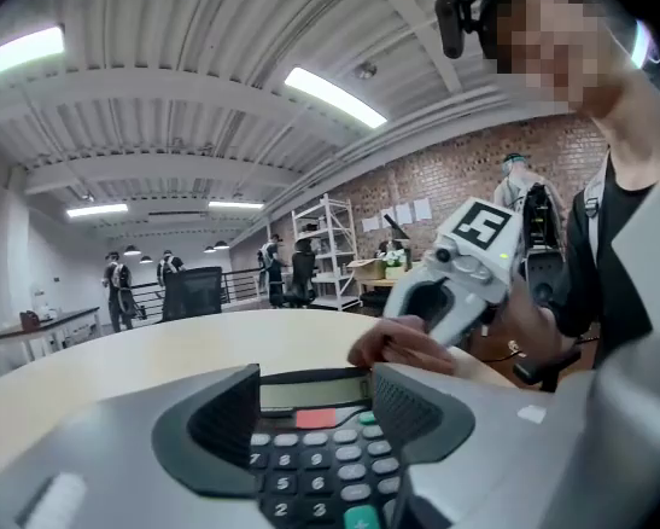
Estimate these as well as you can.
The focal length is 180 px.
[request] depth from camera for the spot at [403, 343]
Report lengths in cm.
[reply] about 13.1 centimetres
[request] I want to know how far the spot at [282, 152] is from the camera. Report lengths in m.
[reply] about 3.096 metres
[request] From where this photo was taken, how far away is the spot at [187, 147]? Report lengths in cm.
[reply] about 218.2 centimetres
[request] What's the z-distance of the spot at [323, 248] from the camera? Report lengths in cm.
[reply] about 353.8 centimetres
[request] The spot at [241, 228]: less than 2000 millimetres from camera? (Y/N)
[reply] N
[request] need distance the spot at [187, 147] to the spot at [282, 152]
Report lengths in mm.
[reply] about 1688 millimetres
